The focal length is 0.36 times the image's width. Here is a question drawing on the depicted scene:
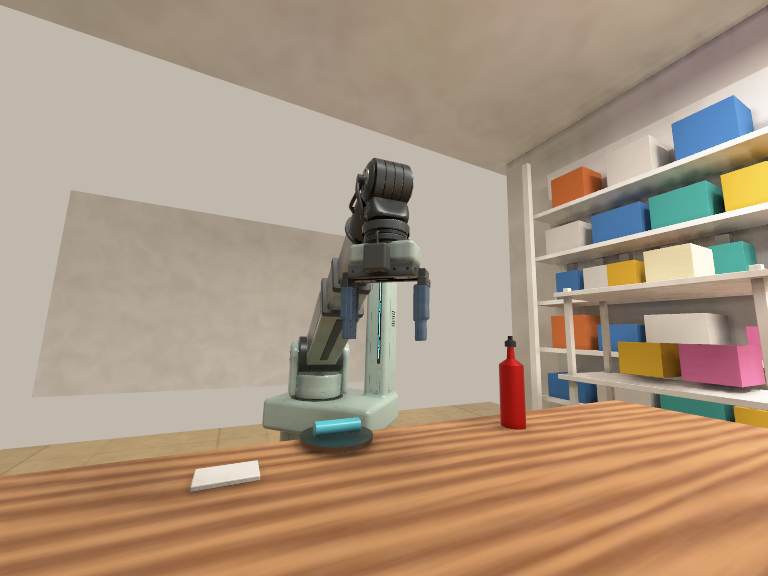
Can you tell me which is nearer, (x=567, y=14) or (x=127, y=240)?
(x=567, y=14)

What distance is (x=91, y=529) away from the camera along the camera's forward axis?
33.5 centimetres

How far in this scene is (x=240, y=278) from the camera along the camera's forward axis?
19.335ft

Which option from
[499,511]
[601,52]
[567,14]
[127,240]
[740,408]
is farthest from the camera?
[127,240]

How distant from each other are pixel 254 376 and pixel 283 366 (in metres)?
0.548

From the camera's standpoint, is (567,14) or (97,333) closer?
(567,14)

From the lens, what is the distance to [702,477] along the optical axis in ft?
1.647

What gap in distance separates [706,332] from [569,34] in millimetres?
2158

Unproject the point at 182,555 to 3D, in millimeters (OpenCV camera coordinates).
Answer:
(-199, 265, 300)

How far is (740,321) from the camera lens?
1.811 metres

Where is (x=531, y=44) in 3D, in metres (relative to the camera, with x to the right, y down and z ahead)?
(1.085, -1.791, 2.231)

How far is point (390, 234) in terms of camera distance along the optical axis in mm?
412

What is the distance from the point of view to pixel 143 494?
40.7cm

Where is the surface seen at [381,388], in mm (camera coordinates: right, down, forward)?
(-8, 318, 961)

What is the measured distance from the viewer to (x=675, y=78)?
7.633 feet

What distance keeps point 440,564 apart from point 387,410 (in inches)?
25.39

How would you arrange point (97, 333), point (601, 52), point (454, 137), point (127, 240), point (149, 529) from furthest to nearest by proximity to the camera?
point (127, 240)
point (97, 333)
point (454, 137)
point (601, 52)
point (149, 529)

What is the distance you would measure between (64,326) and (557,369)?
6896 mm

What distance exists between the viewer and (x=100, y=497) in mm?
398

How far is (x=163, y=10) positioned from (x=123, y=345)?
4.950m

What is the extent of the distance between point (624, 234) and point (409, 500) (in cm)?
249.8

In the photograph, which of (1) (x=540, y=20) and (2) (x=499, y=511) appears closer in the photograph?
(2) (x=499, y=511)

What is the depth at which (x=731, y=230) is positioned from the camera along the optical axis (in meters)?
1.859
